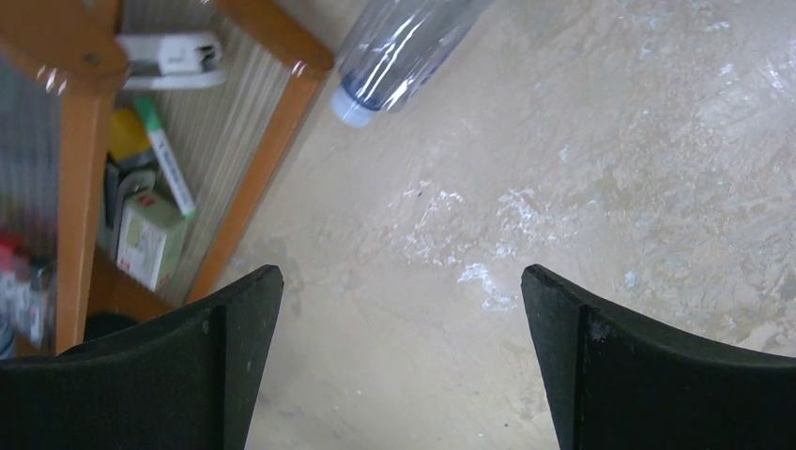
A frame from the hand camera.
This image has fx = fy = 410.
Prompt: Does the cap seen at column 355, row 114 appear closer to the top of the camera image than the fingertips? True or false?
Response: True.

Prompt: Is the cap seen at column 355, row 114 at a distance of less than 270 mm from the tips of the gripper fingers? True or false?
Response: True.

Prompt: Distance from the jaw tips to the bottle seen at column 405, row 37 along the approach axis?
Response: Roughly 15.8 cm.

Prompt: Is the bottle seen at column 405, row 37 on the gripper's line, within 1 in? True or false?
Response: True.

